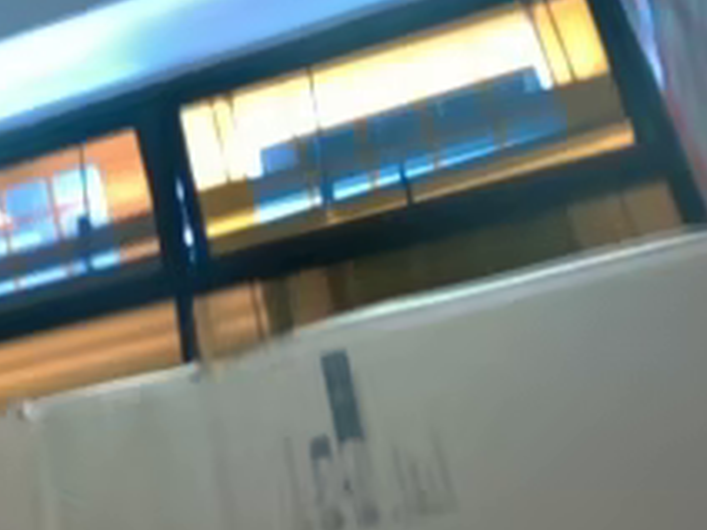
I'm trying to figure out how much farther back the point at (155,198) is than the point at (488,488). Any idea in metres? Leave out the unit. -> 1.56
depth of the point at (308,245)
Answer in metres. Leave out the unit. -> 2.19
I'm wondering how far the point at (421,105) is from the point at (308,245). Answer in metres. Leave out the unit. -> 0.35
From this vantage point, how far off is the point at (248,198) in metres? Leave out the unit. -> 2.23
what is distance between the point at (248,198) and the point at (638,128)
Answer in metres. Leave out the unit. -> 0.73
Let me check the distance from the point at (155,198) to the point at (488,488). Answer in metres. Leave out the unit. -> 1.65
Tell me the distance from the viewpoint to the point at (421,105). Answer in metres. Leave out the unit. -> 2.22
